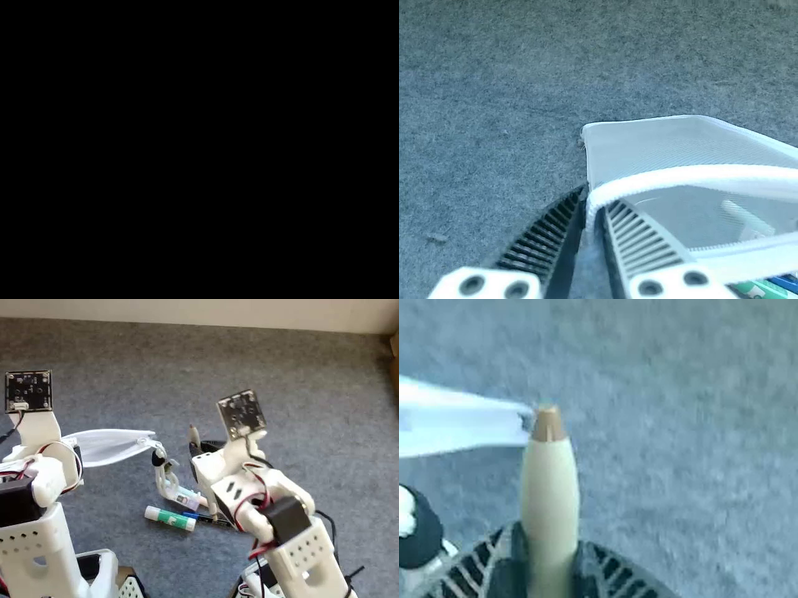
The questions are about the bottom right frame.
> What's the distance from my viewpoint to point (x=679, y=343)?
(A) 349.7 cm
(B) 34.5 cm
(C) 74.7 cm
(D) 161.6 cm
B
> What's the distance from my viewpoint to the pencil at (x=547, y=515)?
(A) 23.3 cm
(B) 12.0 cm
B
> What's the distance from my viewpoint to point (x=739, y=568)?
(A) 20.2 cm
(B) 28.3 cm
B
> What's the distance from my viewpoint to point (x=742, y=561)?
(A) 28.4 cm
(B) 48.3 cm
A
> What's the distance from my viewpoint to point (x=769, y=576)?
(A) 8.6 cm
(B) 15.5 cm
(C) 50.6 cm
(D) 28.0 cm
D
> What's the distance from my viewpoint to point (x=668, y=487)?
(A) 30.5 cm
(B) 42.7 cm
A
